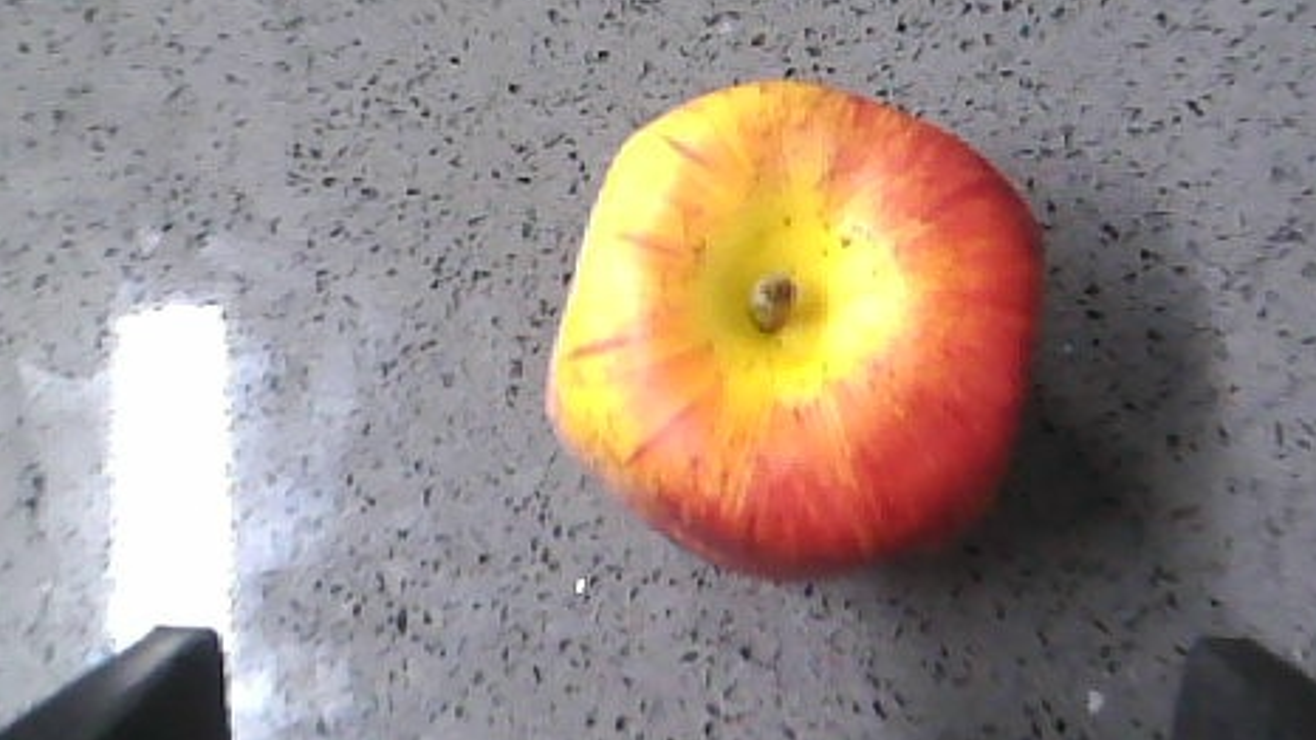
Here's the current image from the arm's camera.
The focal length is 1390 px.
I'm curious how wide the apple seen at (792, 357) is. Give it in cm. 5.9
